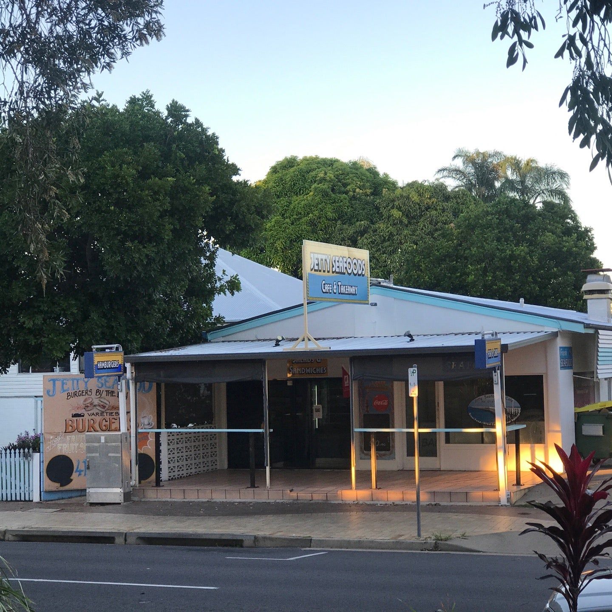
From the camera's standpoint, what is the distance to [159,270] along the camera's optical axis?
18.7 meters

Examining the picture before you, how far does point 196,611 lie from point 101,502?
29.9 feet

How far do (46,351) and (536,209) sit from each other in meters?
26.6

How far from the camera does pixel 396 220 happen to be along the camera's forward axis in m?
43.8

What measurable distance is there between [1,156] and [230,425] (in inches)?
324

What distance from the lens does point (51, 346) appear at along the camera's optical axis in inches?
709

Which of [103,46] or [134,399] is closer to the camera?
[103,46]

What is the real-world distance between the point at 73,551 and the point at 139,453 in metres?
5.14

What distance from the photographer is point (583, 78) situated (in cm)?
709

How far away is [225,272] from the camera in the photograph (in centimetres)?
2617

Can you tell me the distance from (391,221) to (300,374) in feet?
82.6

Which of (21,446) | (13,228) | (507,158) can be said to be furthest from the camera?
(507,158)

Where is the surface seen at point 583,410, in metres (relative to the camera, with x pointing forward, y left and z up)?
(18.75, -6.02, -2.26)

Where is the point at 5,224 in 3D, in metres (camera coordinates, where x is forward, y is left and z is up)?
(17.23, 5.99, 1.62)

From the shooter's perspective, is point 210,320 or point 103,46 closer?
point 103,46

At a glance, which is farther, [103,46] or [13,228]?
[13,228]

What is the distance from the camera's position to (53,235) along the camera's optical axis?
1822 centimetres

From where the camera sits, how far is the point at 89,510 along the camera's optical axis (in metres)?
16.7

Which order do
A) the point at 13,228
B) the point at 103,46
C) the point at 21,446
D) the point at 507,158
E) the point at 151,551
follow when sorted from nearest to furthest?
the point at 103,46, the point at 151,551, the point at 13,228, the point at 21,446, the point at 507,158

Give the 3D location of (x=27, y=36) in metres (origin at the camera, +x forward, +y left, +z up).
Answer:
(9.81, 3.16, 3.06)

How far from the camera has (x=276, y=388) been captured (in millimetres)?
20672

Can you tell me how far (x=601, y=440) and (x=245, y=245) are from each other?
30.3ft

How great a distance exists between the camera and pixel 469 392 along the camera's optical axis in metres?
18.8
